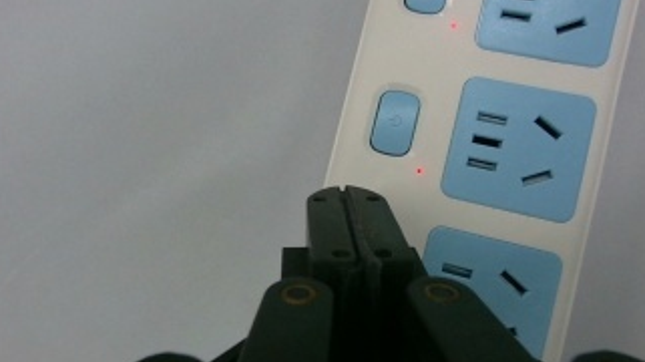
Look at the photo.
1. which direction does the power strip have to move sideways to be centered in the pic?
Left.
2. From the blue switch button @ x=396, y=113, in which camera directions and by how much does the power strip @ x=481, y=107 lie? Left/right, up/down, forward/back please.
Right: 2.2 cm, up: 0.1 cm and back: 0.4 cm.
